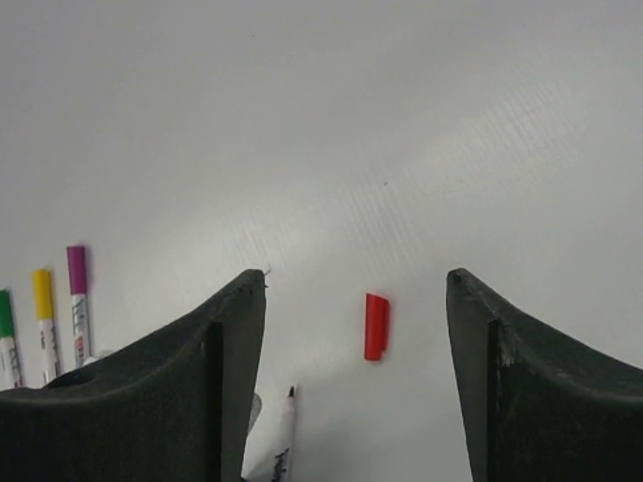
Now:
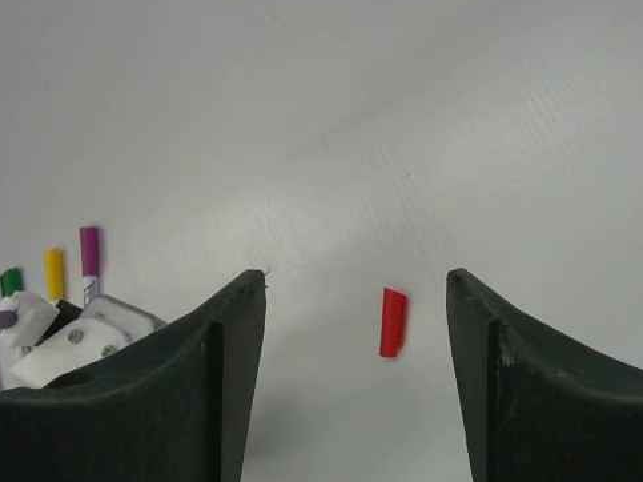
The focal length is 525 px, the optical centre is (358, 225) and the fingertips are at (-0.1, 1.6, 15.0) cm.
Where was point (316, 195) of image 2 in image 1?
[298, 205]
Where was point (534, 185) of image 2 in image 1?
[509, 189]
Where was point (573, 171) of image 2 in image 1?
[547, 174]
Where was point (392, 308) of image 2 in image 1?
[374, 313]
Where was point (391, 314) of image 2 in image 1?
[374, 319]
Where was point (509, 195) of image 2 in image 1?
[485, 199]
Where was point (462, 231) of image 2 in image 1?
[440, 236]
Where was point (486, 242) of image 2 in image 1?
[464, 247]
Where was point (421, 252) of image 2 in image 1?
[401, 258]
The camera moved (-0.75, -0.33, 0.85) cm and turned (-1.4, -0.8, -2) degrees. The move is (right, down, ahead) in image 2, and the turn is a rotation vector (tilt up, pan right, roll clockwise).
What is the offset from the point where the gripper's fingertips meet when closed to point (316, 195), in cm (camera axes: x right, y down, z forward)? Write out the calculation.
Same point in image 1: (298, 205)
Lens distortion: small, but the point shifts too little to triangulate reliably
Depth ≈ 35.7 cm
Right of the camera = (x - centre x) * depth / focal length = (316 - 358) * 35.7 / 525 = -2.9 cm
Down from the camera = (y - centre y) * depth / focal length = (195 - 225) * 35.7 / 525 = -2.0 cm
From the fingertips = (right, down, depth) - fingertips = (-2.9, -2.0, 35.7) - (-0.1, 1.6, 15.0) = (-2.8, -3.6, 20.7) cm
Would the fingertips close on that exact spot? no
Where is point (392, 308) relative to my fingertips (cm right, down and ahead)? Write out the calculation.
Same point in image 1: (374, 313)
Lens distortion: small, but the point shifts too little to triangulate reliably
Depth ≈ 32.0 cm
Right of the camera = (x - centre x) * depth / focal length = (392 - 358) * 32.0 / 525 = 2.1 cm
Down from the camera = (y - centre y) * depth / focal length = (308 - 225) * 32.0 / 525 = 5.1 cm
From the fingertips = (right, down, depth) - fingertips = (2.1, 5.1, 32.0) - (-0.1, 1.6, 15.0) = (2.2, 3.5, 17.0) cm
Would the fingertips close on that exact spot? no
